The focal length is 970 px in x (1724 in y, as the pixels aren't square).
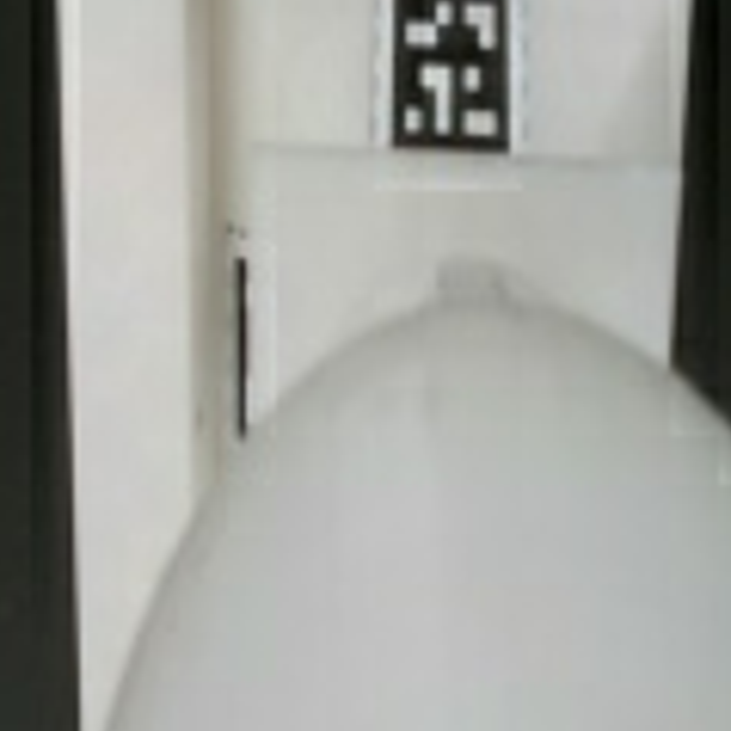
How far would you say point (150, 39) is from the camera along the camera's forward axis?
159 mm

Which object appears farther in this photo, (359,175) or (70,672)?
(70,672)

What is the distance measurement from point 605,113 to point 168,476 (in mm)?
84

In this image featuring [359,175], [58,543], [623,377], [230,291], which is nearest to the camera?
[623,377]

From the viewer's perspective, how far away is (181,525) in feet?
0.557

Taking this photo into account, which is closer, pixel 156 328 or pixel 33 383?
pixel 156 328

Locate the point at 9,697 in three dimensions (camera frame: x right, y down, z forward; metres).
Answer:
(-0.076, 0.040, 0.208)

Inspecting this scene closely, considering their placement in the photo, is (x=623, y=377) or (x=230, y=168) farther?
(x=230, y=168)

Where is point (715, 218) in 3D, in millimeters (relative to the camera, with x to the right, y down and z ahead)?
(68, -16, 188)

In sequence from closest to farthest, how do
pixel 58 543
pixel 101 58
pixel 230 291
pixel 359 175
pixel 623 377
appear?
pixel 623 377 → pixel 359 175 → pixel 101 58 → pixel 230 291 → pixel 58 543

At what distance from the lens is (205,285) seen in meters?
0.173

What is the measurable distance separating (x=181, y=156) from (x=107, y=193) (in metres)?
0.013

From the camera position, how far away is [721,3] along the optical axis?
7.19 inches

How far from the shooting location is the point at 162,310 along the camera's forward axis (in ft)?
0.541

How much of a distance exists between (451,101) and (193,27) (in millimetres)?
45

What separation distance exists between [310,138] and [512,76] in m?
0.037

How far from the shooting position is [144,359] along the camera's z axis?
0.545 ft

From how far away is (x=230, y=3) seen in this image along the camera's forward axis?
17.7cm

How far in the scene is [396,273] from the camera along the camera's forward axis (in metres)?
0.128

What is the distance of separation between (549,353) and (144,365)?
0.365ft

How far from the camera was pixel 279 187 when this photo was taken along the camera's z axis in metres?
0.128

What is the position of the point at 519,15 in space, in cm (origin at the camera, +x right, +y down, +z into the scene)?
(2.7, -3.5, 17.3)
